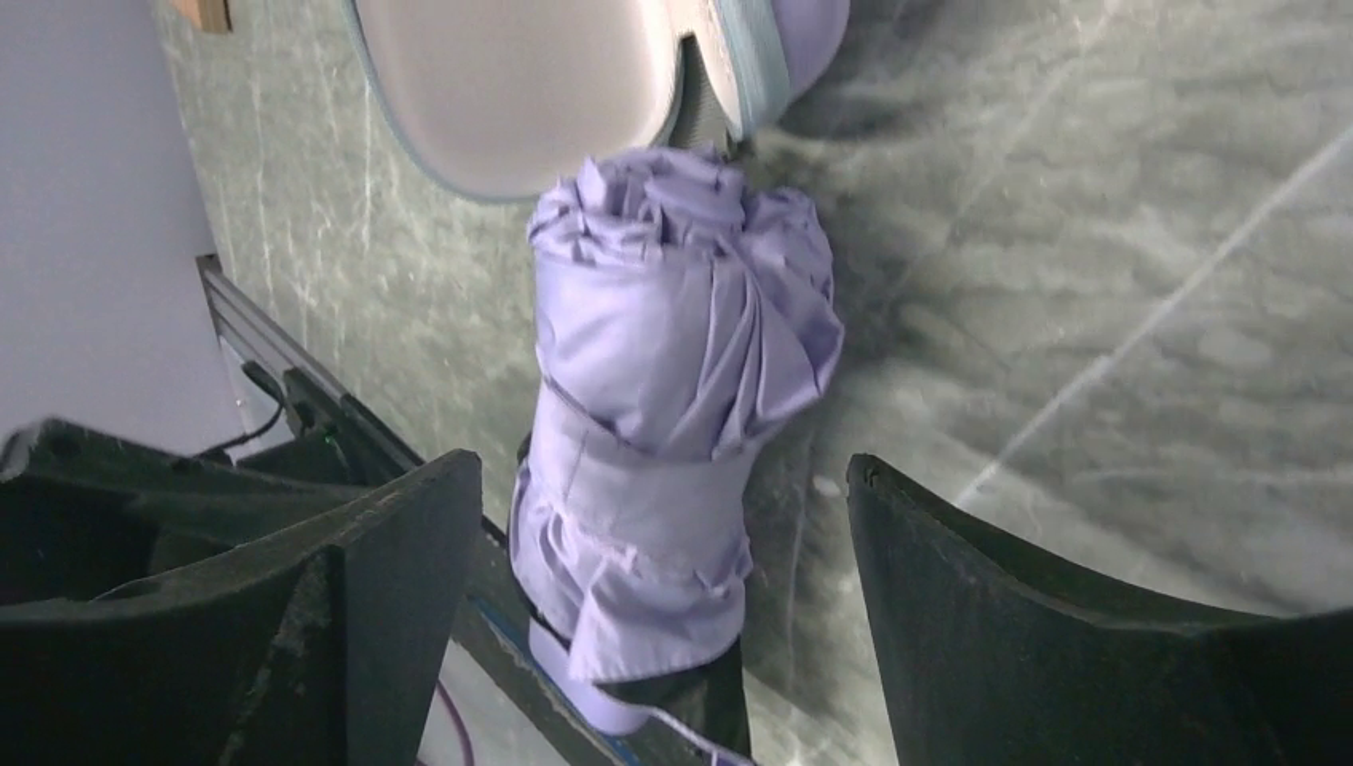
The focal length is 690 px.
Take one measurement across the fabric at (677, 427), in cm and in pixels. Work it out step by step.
Actual size ≈ 12.8 cm
Opposite edges: (661, 673), (695, 153)
Size in the image = sqrt((695 - 661)^2 + (673 - 153)^2) = 521 px
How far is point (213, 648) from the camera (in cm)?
6.8
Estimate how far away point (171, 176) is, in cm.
57.6
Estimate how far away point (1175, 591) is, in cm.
13.6
